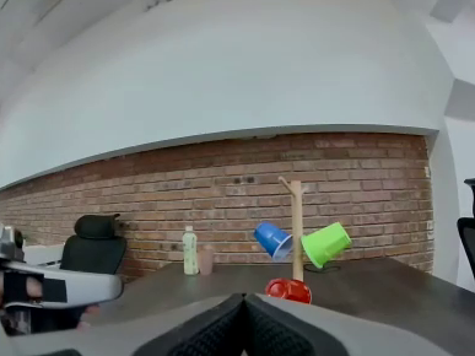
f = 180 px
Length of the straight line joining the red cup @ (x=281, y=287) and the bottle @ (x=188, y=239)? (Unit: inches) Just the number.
23
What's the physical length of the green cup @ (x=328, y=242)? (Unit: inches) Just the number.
3
